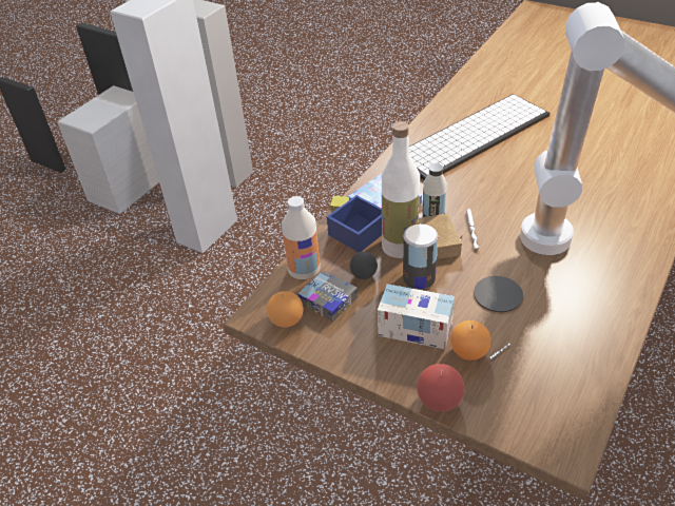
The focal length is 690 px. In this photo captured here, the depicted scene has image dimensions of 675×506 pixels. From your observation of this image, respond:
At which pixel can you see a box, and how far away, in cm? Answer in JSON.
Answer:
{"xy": [416, 316], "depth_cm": 123.9}

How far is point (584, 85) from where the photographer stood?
1191 mm

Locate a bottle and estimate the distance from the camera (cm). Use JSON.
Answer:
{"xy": [399, 193], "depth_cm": 134.0}

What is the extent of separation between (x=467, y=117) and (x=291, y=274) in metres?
0.70

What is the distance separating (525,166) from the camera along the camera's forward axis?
166.7 cm

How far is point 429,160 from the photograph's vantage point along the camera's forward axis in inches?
66.07

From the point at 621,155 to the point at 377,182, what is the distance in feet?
1.99

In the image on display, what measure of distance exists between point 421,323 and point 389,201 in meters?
0.26

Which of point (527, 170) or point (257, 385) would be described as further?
point (257, 385)

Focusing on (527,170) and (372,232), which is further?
(527,170)

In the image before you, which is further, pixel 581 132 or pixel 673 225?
pixel 673 225

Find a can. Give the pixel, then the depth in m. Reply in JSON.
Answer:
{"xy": [420, 256], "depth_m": 1.322}

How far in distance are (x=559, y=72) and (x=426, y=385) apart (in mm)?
1219

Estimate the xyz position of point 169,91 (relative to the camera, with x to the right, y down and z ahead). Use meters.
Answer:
(-0.574, -0.552, 2.376)

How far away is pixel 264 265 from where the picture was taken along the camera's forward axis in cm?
278.6

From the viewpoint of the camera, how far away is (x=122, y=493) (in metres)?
2.09

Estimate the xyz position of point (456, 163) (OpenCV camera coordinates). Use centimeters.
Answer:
(28.6, -21.5, 166.9)

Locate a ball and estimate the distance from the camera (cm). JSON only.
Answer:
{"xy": [363, 265], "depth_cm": 137.9}

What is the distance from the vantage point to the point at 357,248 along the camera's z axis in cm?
147.1

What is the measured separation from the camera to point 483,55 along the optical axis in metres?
2.08

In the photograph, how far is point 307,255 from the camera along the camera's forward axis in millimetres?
1385
